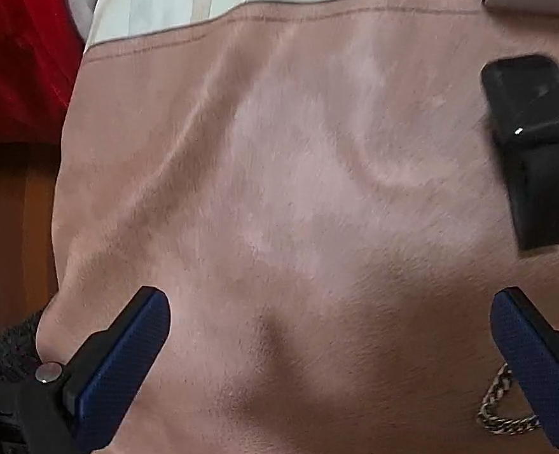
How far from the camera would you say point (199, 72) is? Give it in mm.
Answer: 193 millimeters
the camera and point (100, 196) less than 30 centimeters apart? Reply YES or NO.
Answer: YES
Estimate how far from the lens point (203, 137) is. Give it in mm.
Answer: 189 millimeters
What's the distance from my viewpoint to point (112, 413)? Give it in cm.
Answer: 8.3 centimeters
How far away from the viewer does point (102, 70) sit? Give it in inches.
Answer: 8.5 inches
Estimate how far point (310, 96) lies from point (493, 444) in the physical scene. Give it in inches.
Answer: 7.5 inches
